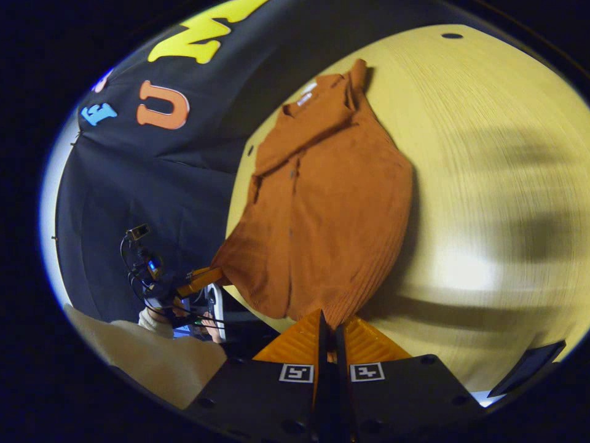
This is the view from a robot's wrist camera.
Comparing the spot at (426, 330) and the spot at (349, 259), the more distant object is the spot at (349, 259).
The real-world distance between the spot at (359, 360) and the spot at (355, 170) is approximately 223 mm.
Relative to the camera, the spot at (355, 170) sits at a depth of 230 mm.
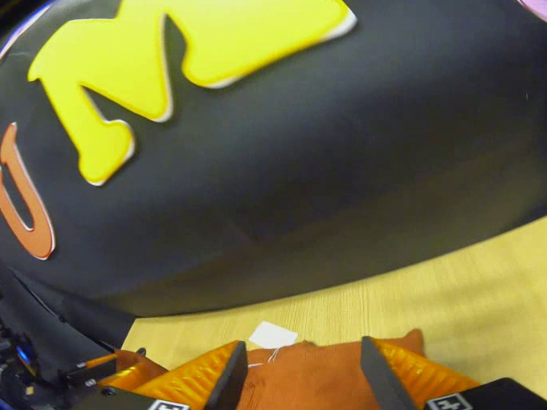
Comparing the spot at (91, 224) and the spot at (365, 279), the more distant object is the spot at (365, 279).
The real-world distance between the spot at (191, 250) and the spot at (365, 279) is approximately 253 mm.
Relative to the camera, the spot at (229, 304) sits at a depth of 433 mm.
